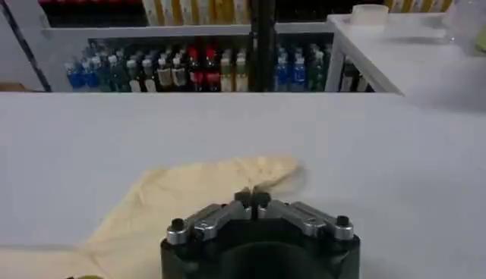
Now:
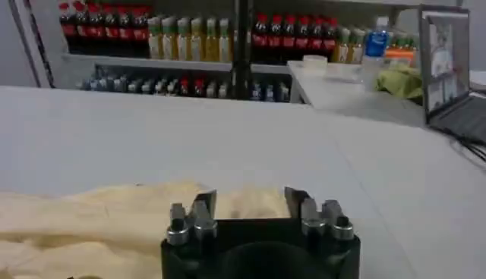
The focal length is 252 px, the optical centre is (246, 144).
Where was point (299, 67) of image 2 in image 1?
[347, 24]
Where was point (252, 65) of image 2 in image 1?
[277, 25]
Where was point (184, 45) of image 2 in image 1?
[189, 5]
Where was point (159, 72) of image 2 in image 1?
[162, 40]
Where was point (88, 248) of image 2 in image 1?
out of view
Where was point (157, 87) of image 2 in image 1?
[161, 61]
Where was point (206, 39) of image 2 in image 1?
out of view
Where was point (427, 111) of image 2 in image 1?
out of view
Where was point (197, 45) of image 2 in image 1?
[204, 3]
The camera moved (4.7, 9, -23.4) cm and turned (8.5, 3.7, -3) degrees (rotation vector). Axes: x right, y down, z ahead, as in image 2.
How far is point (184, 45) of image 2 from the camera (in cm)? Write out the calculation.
Same point in image 1: (189, 5)
Lens distortion: small
With the camera's turn undone = (189, 5) rotated by (-8.5, -3.7, 3) degrees = (182, 46)
Parallax in x = 182 - 184 = -2 px, too small to triangulate
Estimated depth ≈ 128.8 cm
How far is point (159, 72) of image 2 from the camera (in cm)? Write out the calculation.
Same point in image 1: (162, 40)
Lens distortion: small
With the camera's turn undone = (162, 40) rotated by (-8.5, -3.7, 3) degrees = (153, 75)
Parallax in x = 153 - 159 = -6 px, too small to triangulate
Estimated depth ≈ 155.9 cm
